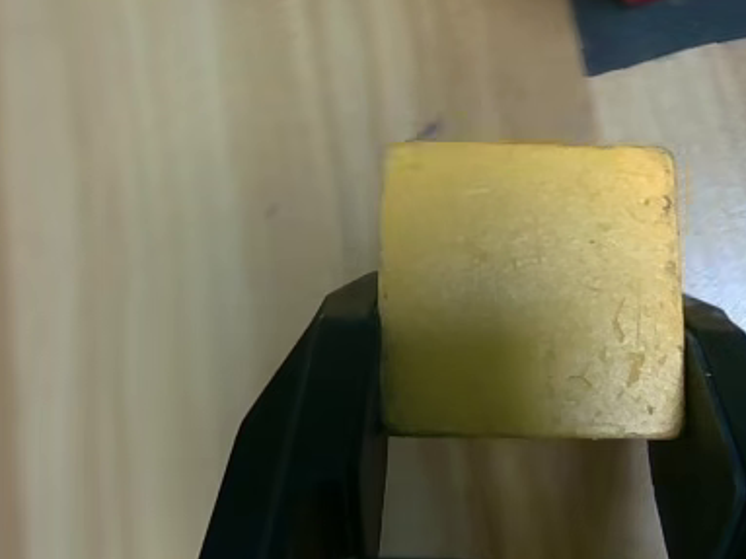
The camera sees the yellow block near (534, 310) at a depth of 4 in.
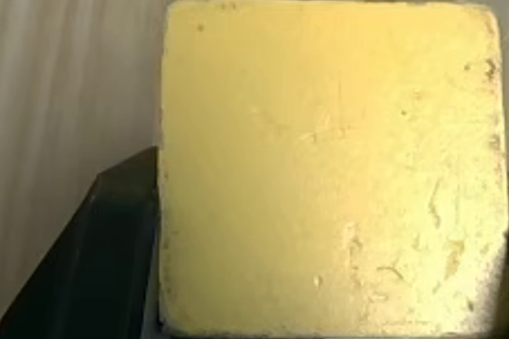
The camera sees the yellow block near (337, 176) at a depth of 4 in.
